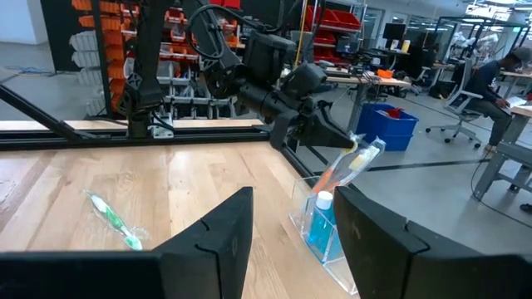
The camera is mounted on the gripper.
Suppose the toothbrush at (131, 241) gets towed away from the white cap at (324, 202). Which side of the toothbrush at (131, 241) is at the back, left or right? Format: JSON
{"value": "right"}
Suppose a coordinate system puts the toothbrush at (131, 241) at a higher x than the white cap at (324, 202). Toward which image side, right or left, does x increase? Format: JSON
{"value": "left"}
